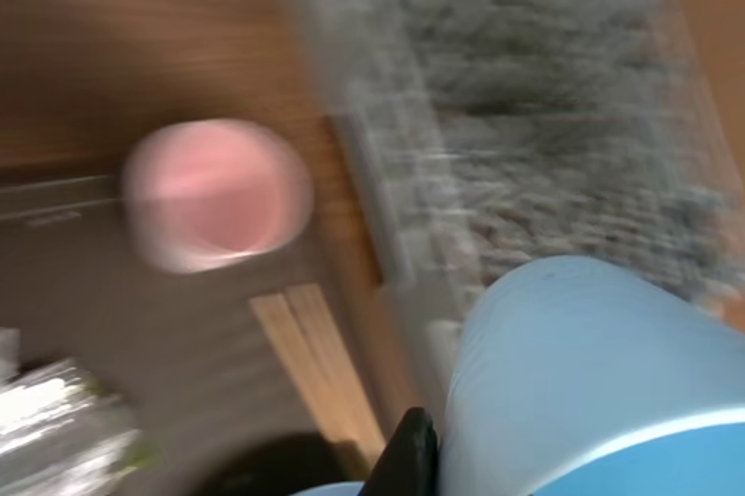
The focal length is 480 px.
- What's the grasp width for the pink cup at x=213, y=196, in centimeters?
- 7.8 cm
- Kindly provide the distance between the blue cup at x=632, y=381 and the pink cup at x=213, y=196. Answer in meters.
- 0.256 m
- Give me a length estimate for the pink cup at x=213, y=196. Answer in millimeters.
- 128 mm
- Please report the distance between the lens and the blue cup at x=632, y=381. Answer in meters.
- 0.060 m
